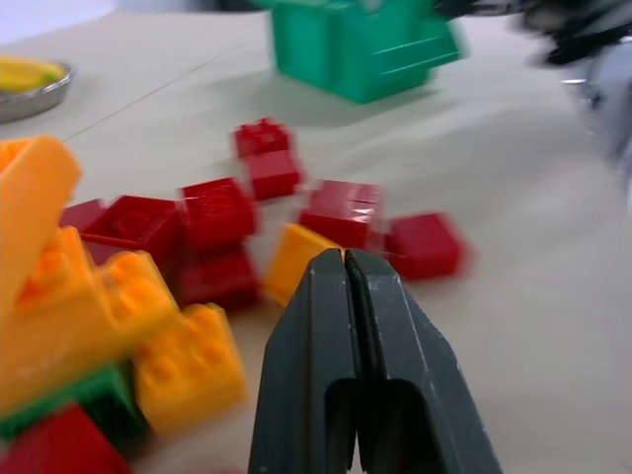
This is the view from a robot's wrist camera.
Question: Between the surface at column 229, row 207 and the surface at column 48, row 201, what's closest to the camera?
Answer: surface at column 48, row 201

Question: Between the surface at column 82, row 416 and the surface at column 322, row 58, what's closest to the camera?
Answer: surface at column 82, row 416

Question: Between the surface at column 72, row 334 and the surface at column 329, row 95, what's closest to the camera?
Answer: surface at column 72, row 334

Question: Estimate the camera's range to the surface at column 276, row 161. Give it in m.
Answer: 0.240

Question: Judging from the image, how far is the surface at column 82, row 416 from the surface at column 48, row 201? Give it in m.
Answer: 0.061

